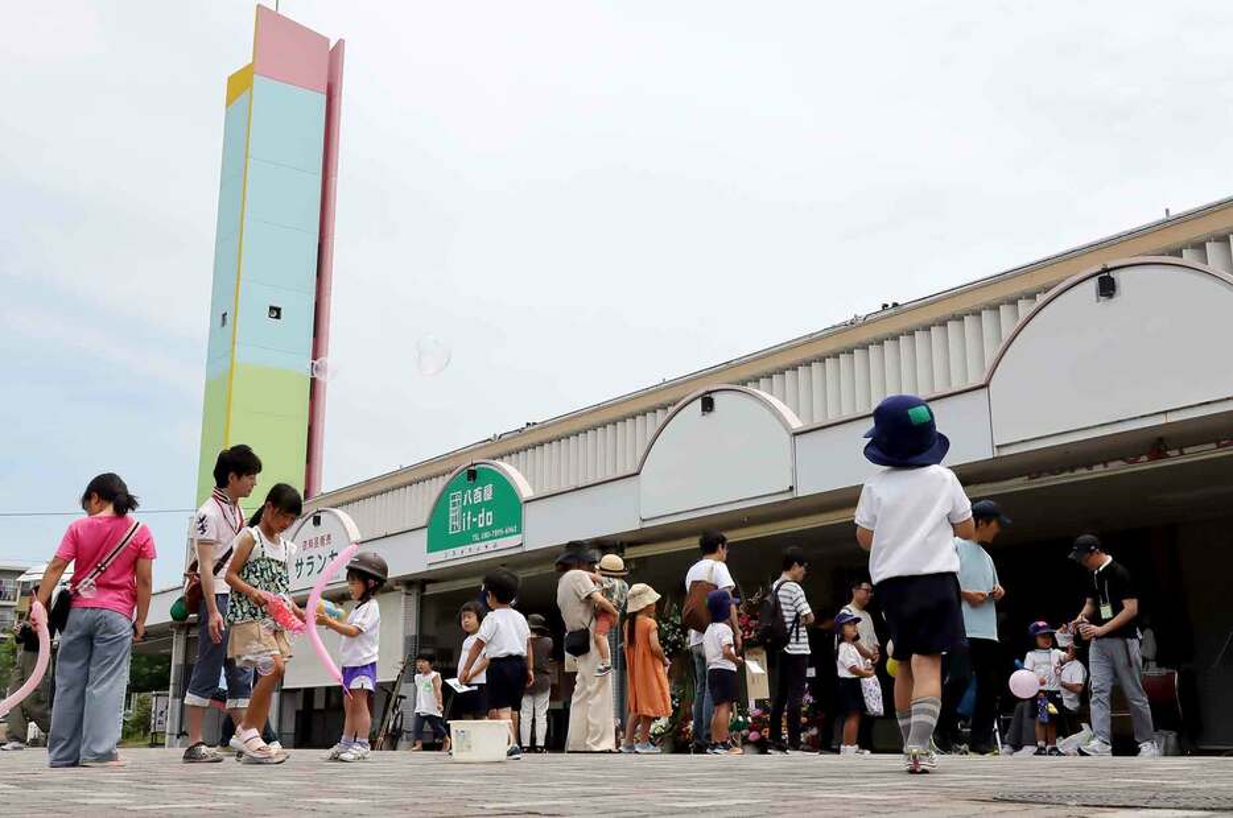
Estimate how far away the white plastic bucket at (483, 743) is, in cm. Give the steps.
Edge pixels: (450, 740), (509, 740)
Physical size ≈ 35.4 cm
Apparent size = 509 - 450 = 59 px
Focal length ≈ 1210 px
Depth = focal length · physical size / apparent size = 1210 · 35.4 / 59 = 726.0 cm
